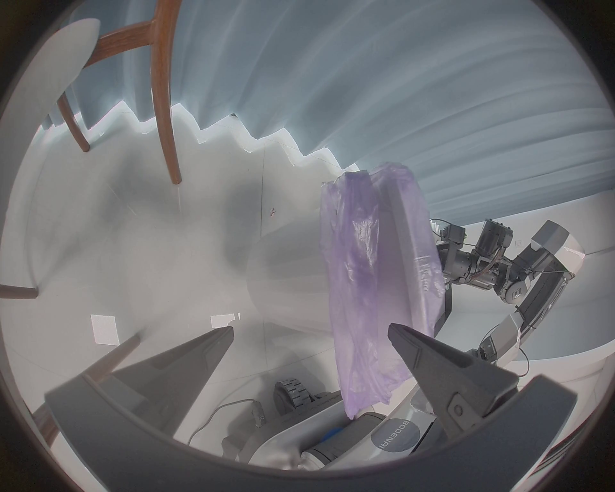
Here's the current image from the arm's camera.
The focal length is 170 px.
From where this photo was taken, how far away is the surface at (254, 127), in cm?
45.6 cm
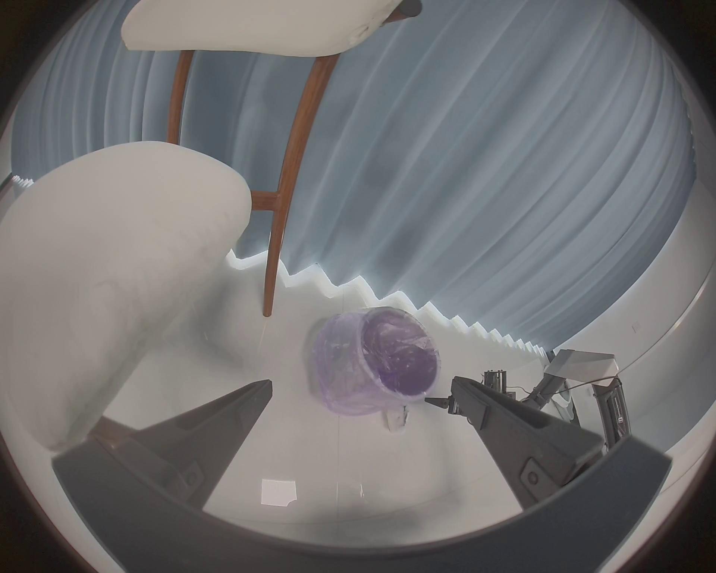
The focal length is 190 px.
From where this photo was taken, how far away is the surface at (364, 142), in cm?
44.5 cm
